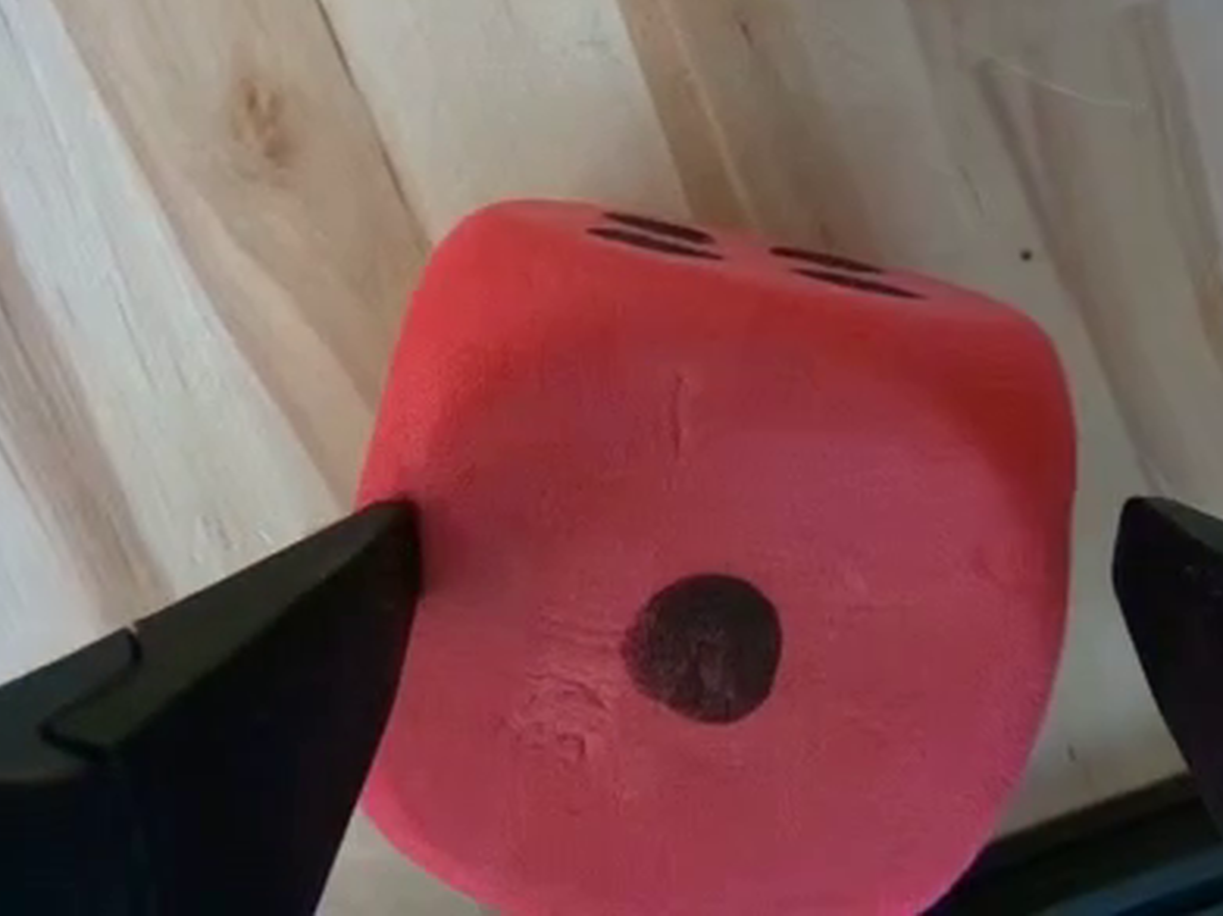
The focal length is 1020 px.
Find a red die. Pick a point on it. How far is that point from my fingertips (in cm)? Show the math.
Where the fingertips would meet: pixel (778, 540), depth ≈ 11.0 cm
Red die: pixel (720, 445), depth ≈ 10.6 cm
Ahead = object depth - fingertip depth = 10.6 - 11.0 = -0.4 cm
Right of the fingertips ≈ -0.6 cm
Down from the fingertips ≈ -1.0 cm
Distance = √(ahead² + right² + down²) = √((-0.4)² + (-0.6)² + (-1.0)²) = 1.2 cm
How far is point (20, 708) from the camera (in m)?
0.063
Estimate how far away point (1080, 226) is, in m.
0.183
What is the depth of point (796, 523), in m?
0.107
